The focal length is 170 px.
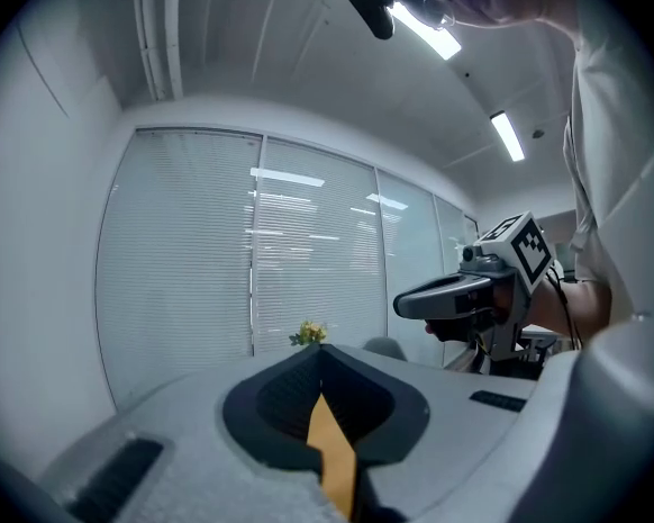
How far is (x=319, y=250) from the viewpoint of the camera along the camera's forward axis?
1.214 meters

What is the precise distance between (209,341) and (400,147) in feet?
9.291

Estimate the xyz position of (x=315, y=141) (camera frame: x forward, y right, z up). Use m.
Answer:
(1.332, -0.095, 1.083)

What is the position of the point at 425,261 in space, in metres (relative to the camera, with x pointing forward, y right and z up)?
(1.786, 1.116, 0.000)

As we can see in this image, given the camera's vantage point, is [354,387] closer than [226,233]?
Yes

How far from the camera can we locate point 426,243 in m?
1.845

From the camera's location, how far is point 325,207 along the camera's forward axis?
4.210 ft

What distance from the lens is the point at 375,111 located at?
1834 millimetres

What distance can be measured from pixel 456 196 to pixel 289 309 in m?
3.337

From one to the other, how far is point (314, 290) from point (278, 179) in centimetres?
85.0

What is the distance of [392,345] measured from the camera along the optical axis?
3.868 feet

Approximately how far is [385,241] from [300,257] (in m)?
0.838

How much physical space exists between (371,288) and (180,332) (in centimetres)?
139.2

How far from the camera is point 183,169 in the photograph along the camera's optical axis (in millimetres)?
839

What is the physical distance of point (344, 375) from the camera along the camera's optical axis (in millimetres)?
81

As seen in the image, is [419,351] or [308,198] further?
[419,351]

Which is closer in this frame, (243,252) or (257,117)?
(243,252)

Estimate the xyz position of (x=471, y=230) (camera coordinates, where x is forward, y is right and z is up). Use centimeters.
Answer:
(275.3, 283.6, 61.3)

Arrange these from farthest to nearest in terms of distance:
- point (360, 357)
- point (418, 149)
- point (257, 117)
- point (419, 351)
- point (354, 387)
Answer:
point (418, 149) > point (419, 351) > point (257, 117) > point (360, 357) > point (354, 387)

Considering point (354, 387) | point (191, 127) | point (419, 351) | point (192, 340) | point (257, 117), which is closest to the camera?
point (354, 387)

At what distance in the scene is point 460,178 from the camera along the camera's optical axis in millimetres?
2826

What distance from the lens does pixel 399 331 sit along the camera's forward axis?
1482mm

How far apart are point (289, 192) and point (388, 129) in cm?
182.2
